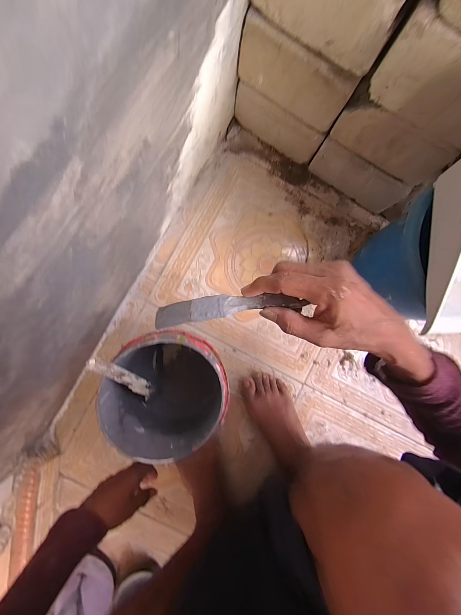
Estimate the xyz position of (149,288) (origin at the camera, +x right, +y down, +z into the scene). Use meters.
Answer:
(-0.178, -0.042, 0.528)

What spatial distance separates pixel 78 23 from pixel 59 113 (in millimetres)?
58

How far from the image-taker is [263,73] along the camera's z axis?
422 millimetres

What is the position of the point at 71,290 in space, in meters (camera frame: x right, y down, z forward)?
(-0.217, -0.024, 0.326)

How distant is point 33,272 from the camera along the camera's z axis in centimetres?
24.9

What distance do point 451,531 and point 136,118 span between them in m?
0.413

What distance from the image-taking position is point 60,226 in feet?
0.811

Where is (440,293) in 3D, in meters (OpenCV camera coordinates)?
(0.257, -0.017, 0.293)

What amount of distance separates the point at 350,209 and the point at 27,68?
587 millimetres

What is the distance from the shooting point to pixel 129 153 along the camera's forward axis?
28.6 centimetres

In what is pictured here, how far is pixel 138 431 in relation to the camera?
1.294 feet

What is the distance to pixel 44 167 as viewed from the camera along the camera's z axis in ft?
0.656

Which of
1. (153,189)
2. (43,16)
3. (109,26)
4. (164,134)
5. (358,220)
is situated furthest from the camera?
(358,220)

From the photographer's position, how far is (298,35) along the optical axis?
34.9 cm

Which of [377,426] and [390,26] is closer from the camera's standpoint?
[390,26]

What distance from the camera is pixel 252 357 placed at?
53.8cm

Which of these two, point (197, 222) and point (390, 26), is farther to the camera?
point (197, 222)

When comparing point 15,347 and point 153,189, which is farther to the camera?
point 153,189

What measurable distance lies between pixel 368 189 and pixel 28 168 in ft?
1.931

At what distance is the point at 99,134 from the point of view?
0.230 m

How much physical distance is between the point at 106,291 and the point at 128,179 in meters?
0.197

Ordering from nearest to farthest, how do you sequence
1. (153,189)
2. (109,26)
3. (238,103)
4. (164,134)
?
(109,26), (164,134), (153,189), (238,103)

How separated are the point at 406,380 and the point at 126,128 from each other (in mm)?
400
